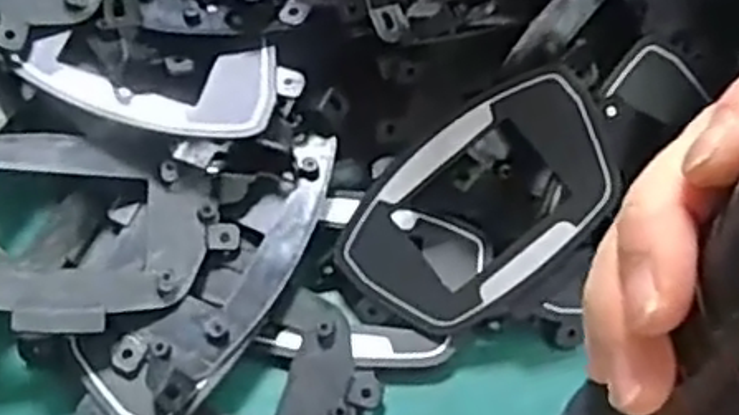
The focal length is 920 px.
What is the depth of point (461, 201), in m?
0.317
